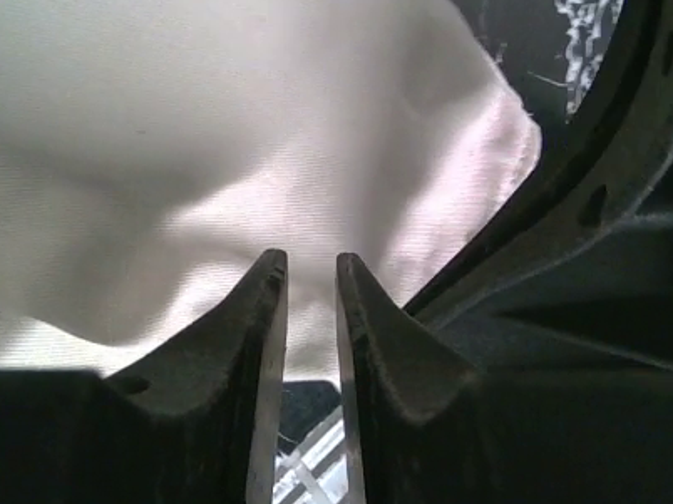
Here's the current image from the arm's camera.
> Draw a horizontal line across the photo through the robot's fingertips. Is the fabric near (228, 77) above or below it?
above
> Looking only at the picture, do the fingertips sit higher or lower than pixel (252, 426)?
higher
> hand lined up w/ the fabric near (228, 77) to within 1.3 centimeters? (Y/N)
N
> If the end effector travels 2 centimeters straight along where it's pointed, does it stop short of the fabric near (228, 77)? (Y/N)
Y
